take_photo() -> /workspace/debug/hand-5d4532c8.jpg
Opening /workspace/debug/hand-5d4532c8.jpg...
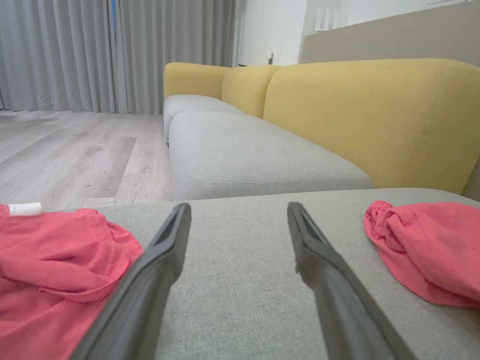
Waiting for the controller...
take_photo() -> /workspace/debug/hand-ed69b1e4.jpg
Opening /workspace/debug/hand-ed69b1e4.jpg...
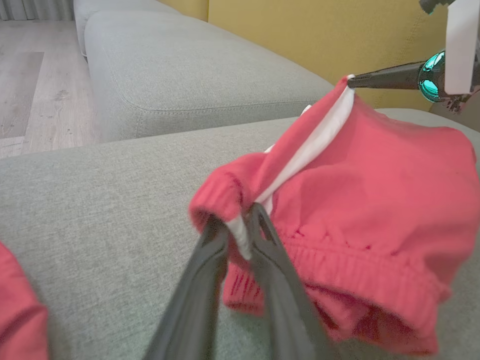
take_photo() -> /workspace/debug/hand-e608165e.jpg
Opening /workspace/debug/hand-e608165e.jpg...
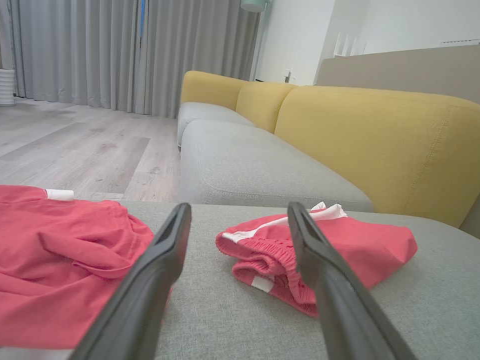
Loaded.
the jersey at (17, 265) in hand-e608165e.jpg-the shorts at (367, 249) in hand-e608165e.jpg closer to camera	the jersey
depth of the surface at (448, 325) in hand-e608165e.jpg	0.249 m
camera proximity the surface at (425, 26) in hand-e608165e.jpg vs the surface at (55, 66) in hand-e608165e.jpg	the surface at (425, 26) in hand-e608165e.jpg
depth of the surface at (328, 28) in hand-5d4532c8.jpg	1.715 m
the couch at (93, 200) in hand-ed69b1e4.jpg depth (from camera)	0.170 m
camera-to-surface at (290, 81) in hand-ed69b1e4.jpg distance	0.582 m
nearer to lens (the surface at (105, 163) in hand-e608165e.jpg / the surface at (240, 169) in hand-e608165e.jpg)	the surface at (240, 169) in hand-e608165e.jpg
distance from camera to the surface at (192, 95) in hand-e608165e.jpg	2.682 m
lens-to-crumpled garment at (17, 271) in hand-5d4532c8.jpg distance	0.152 m
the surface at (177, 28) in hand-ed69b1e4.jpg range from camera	0.805 m
